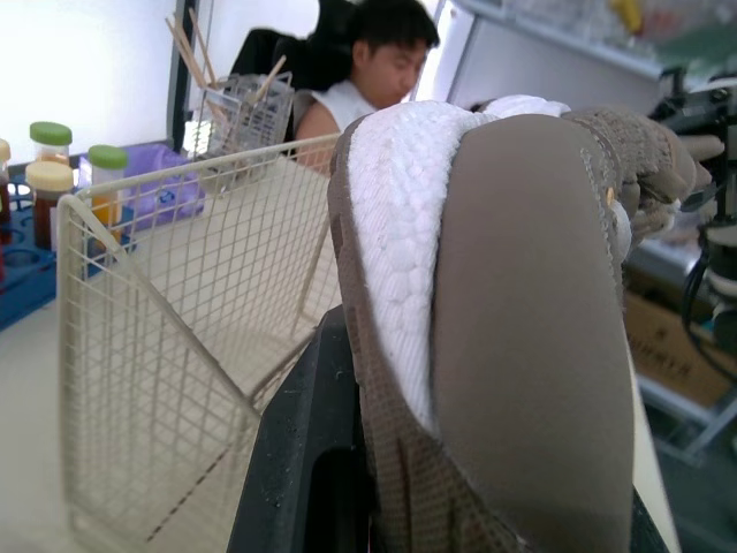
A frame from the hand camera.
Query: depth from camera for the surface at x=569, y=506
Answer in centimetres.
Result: 5.7
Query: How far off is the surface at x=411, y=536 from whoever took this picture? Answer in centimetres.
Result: 6.1
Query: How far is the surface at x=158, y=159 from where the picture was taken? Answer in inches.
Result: 21.3
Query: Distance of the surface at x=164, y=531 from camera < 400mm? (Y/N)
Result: Y
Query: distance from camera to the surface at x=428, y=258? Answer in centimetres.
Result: 6.2
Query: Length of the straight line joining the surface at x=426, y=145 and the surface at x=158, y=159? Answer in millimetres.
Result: 551
